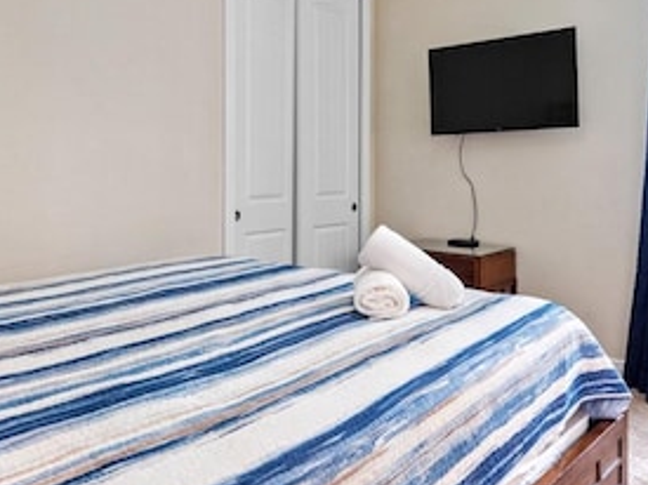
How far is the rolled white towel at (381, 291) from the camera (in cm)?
204.5
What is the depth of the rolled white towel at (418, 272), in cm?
213.7
